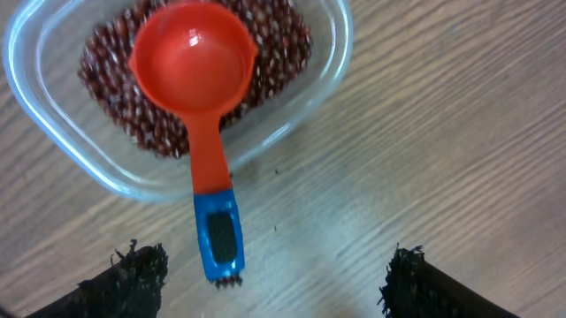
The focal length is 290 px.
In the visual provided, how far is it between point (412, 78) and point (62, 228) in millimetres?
309

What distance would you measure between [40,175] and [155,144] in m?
0.107

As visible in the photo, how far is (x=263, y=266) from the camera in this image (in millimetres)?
266

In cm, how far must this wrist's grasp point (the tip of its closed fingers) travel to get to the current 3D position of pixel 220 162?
7.6

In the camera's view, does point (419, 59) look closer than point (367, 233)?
Yes

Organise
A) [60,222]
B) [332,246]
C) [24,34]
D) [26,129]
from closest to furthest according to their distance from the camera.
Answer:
[24,34] < [26,129] < [60,222] < [332,246]

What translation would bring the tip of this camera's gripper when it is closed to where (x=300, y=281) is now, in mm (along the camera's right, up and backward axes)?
(19, -86, -183)

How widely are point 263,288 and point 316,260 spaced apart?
0.057 metres

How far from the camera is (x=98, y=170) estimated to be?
147 millimetres

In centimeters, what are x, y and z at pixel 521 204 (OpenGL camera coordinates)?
(25.1, -4.9, -29.7)

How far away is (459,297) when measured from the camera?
6.4 centimetres

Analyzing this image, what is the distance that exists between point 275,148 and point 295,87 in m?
0.060

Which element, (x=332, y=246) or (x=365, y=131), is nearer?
(x=365, y=131)

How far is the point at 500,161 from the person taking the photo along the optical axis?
10.92 inches

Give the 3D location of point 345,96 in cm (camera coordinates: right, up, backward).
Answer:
(5.3, 5.0, -23.4)

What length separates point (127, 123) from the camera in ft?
0.577

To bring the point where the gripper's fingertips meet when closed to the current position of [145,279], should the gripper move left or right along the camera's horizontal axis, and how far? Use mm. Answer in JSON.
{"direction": "left", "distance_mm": 37}

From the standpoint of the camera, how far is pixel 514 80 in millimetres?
255

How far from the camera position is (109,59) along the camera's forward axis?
0.166 m

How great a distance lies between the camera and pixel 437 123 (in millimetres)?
254

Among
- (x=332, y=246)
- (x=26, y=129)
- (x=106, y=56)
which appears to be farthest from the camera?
(x=332, y=246)

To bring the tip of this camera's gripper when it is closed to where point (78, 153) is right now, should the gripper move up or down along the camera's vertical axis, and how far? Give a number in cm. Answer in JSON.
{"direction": "up", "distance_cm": 3.7}

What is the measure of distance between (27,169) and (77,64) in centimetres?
8.7

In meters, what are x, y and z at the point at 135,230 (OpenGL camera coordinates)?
(-0.120, -0.060, -0.236)

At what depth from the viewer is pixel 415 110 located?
24.7 centimetres

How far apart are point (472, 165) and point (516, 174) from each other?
55 mm

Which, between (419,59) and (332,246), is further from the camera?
(332,246)
